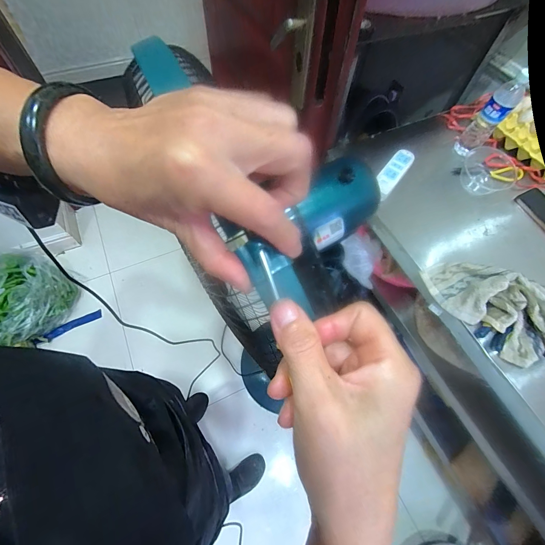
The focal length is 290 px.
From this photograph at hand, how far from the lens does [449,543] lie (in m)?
1.053

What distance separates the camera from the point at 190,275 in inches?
64.31

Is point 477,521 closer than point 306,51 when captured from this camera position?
No

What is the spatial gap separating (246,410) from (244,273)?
126.7 centimetres

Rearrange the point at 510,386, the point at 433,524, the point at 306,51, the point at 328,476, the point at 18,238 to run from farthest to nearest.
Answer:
the point at 18,238 > the point at 433,524 > the point at 306,51 > the point at 510,386 > the point at 328,476

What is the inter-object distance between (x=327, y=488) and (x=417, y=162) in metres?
1.059

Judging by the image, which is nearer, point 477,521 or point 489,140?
point 489,140

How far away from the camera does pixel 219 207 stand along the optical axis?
0.135 metres

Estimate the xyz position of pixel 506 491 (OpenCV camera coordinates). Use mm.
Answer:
(796, 743, 982)

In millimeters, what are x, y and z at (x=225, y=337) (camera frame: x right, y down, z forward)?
(-238, 323, 1450)

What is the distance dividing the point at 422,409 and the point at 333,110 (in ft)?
3.712

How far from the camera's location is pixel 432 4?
2.436ft

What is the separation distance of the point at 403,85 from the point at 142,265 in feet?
5.744

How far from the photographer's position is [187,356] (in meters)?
1.425

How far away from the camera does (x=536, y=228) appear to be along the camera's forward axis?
0.797m

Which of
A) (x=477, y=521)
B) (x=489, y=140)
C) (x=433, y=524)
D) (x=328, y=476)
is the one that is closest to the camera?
(x=328, y=476)

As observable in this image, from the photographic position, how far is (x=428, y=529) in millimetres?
1128

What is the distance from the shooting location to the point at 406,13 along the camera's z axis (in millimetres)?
761

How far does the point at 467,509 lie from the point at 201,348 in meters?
1.236

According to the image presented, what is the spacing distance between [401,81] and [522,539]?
2011 mm

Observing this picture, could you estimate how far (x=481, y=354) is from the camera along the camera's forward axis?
24.15 inches

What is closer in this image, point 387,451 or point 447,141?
point 387,451

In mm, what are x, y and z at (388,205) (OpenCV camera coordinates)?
(431, -248, 1070)
